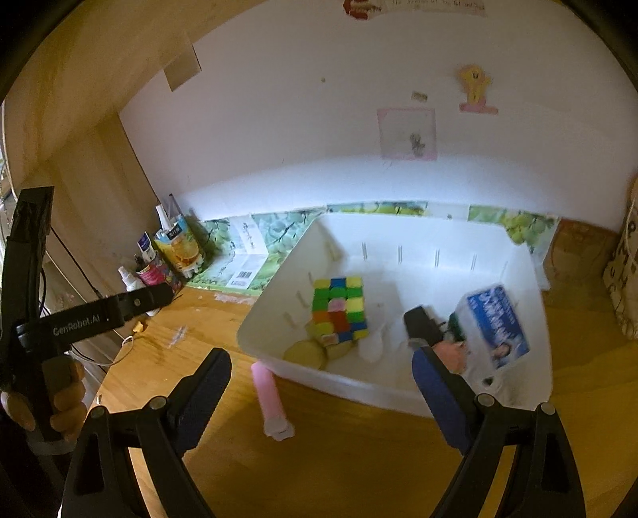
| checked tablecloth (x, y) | not found |
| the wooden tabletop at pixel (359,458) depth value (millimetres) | 204 |
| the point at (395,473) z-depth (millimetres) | 182 |
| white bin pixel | (359,389) |
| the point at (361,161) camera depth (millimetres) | 299 |
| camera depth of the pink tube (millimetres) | 255 |
